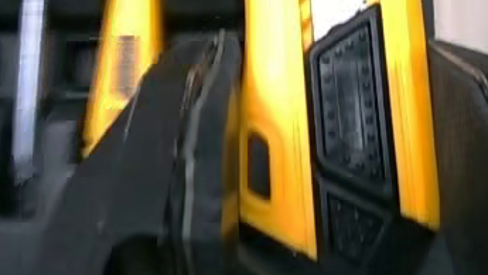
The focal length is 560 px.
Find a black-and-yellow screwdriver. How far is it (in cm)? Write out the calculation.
Position in the image: (130, 46)
Opposite edges: (105, 7), (161, 17)
Size in the image = sqrt((161 - 105)^2 + (17 - 7)^2) = 57 px
Actual size ≈ 1.4 cm
Distance from the camera = focal length * actual size / size in the image = 560 * 1.4 / 57 = 13.8 cm
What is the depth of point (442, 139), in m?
0.084
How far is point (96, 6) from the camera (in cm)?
13.5
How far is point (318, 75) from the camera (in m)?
0.095
